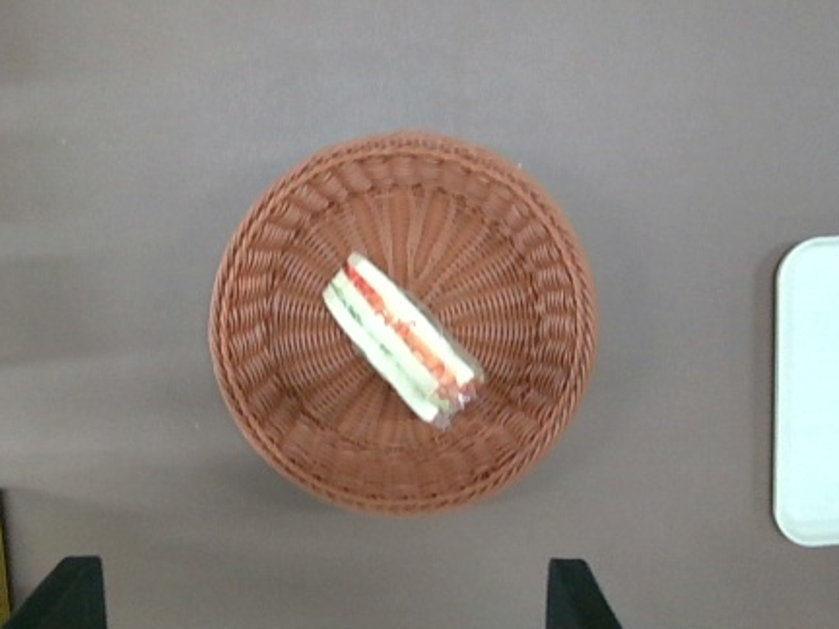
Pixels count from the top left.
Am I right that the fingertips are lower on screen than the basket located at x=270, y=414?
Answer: Yep
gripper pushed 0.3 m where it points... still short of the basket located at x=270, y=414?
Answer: Yep
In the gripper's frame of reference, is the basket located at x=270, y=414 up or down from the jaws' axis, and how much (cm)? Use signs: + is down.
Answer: 8.8
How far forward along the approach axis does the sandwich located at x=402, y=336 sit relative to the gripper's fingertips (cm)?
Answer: 36.7
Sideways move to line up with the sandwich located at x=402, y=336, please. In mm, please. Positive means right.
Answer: 25
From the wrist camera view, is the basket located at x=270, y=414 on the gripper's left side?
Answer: Yep
